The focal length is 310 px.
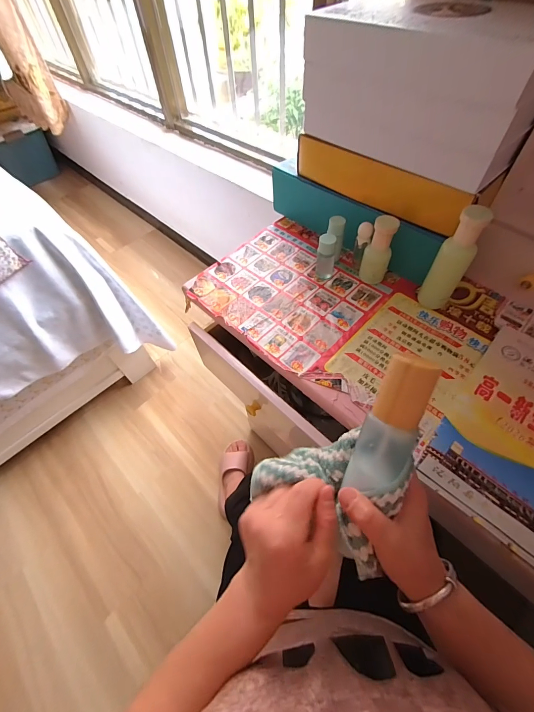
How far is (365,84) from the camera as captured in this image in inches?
17.06

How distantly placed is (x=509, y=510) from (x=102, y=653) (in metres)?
1.055

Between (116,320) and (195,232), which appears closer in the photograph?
(116,320)

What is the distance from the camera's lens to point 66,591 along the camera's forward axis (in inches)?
36.03

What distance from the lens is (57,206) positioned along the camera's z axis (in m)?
2.088

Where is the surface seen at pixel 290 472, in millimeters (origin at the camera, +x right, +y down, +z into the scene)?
(21, 106, 286)

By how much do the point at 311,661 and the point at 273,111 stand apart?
1431 millimetres

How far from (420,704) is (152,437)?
1.098m

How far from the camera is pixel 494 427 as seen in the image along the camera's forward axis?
1.281 ft

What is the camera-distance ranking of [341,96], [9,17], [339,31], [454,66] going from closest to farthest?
1. [454,66]
2. [339,31]
3. [341,96]
4. [9,17]

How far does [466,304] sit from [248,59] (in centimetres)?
114.0

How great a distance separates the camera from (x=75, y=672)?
812 millimetres

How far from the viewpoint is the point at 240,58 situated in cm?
107.1

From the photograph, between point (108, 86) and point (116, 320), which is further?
point (108, 86)

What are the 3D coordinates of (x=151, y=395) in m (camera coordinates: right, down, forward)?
(-0.472, 0.163, 1.278)

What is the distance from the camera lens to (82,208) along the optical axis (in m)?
2.119

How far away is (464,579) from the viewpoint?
19.42 inches

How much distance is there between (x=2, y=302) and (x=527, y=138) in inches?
42.56

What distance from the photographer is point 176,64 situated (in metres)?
1.182

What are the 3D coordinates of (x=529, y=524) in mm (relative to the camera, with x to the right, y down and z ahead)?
(277, 177, 330)

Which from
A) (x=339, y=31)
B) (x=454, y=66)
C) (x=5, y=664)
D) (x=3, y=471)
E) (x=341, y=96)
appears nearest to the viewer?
(x=454, y=66)

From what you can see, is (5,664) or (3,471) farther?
(3,471)

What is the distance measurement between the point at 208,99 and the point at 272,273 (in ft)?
3.960
